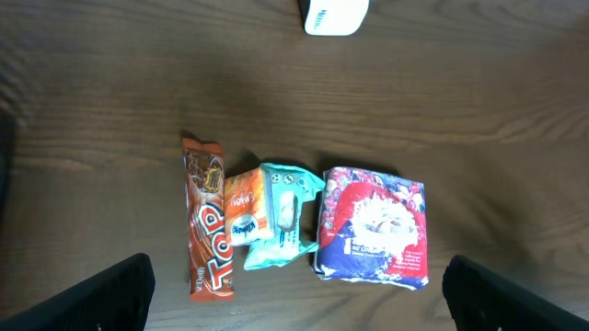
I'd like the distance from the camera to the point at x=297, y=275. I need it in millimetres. 356 millimetres.
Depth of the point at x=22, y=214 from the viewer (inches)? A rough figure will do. I'd estimate 12 inches.
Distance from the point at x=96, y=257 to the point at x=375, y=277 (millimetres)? They're about 295 millimetres apart.
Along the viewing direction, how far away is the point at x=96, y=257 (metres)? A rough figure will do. Close to 0.31 metres.
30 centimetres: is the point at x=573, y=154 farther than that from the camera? Yep.
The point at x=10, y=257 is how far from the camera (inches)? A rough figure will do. 11 inches.
